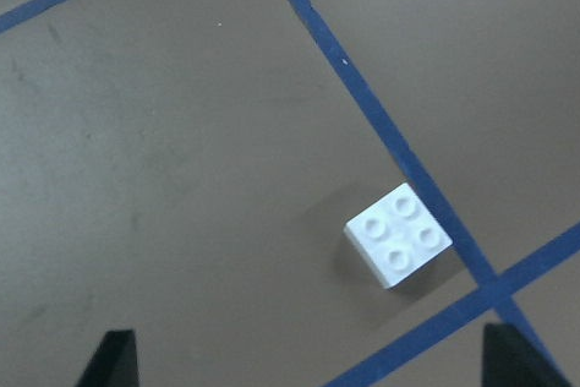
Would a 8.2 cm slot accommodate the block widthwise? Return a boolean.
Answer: true
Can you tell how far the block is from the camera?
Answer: about 23.8 cm
